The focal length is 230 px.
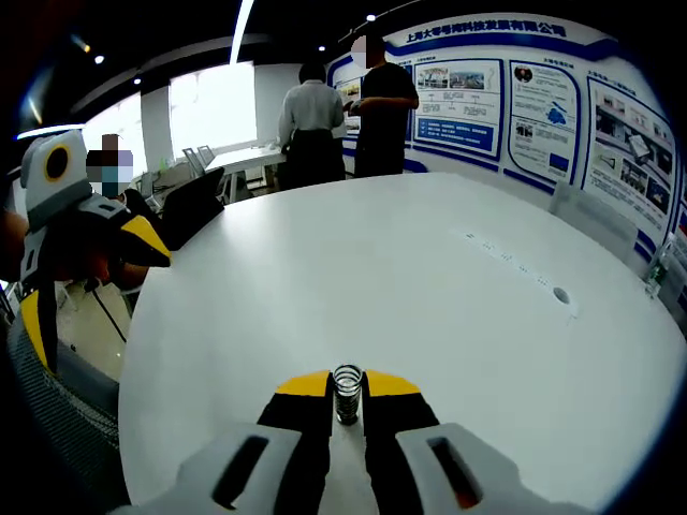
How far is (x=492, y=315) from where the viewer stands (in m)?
0.23

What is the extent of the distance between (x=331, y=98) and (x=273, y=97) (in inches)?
120.55

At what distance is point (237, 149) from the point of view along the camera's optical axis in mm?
3603

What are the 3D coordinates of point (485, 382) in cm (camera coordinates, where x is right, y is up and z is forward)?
(12.5, -10.7, 15.7)

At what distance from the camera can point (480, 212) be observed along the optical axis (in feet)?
1.67

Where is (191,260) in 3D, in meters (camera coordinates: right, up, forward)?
(-0.281, 0.009, 0.337)

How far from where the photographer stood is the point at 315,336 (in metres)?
0.21

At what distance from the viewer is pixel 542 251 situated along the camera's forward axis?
0.35 metres

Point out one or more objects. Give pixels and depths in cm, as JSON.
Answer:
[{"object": "small coiled steel spring", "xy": [346, 392], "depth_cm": 10.7}]

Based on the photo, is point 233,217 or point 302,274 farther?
point 233,217

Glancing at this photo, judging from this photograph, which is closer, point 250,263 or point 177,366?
point 177,366

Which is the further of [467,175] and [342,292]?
[467,175]

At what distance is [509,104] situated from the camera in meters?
1.23

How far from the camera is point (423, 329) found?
21.7cm

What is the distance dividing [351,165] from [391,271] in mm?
4197

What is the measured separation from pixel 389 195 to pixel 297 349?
492mm

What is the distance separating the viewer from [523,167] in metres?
1.42

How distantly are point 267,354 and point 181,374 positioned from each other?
98 mm
